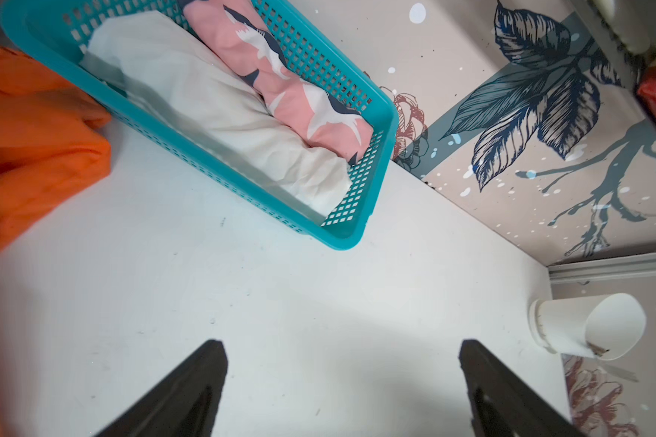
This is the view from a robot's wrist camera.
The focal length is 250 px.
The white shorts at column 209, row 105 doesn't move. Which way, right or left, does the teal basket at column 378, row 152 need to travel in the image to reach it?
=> left
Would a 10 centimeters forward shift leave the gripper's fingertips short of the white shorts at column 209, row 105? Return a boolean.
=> true
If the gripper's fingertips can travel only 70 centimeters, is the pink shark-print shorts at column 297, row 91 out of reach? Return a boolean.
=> false
